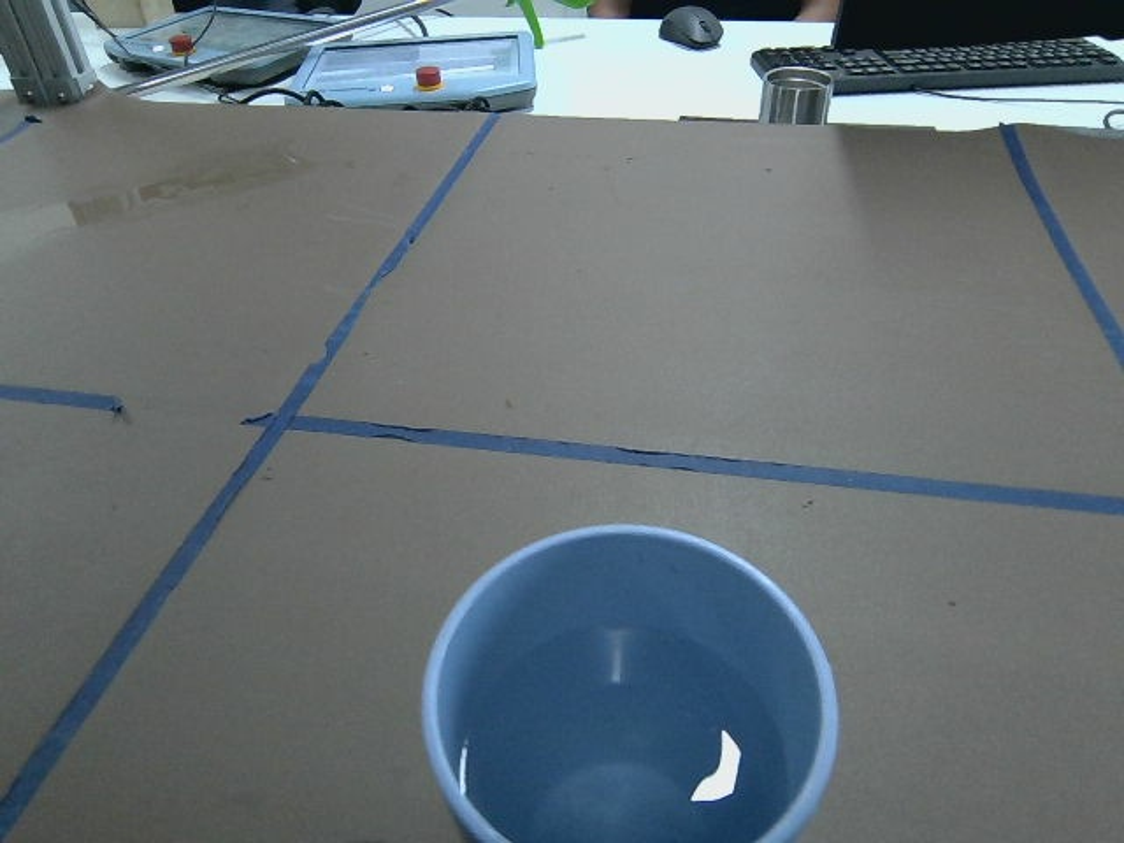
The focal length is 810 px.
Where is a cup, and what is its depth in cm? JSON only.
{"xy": [626, 689], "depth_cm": 20.8}
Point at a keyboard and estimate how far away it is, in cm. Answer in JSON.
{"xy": [1063, 60], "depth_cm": 99.4}
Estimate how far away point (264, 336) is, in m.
0.436
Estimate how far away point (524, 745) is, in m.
0.205
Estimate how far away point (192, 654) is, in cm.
28.4
